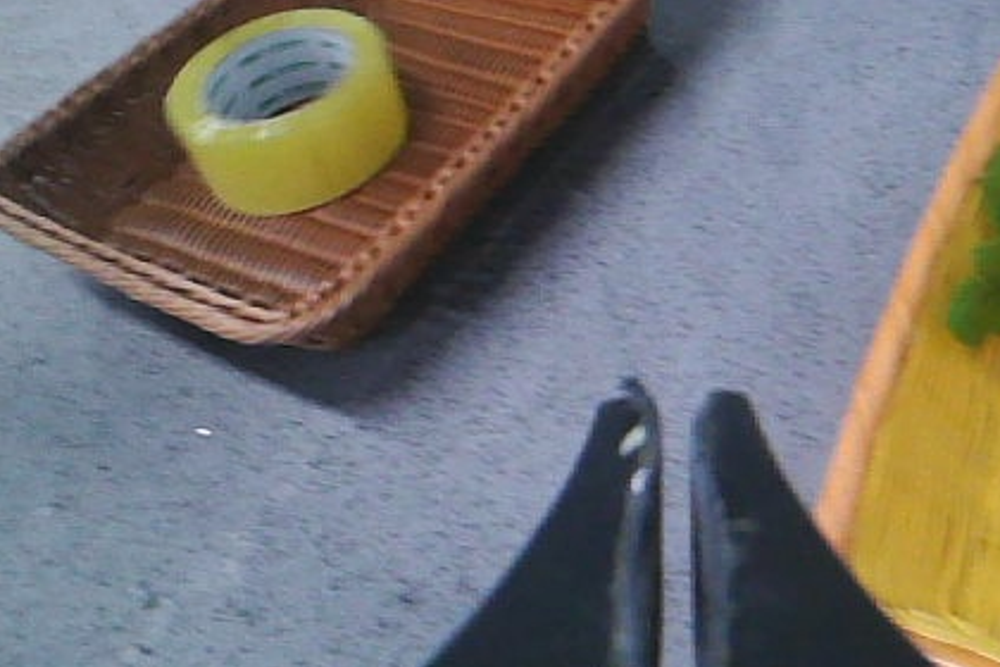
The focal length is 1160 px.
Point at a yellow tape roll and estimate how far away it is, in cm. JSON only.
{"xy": [315, 67], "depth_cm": 62.4}
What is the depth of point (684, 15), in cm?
68.7
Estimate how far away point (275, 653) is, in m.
0.432
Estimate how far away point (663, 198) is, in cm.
57.6
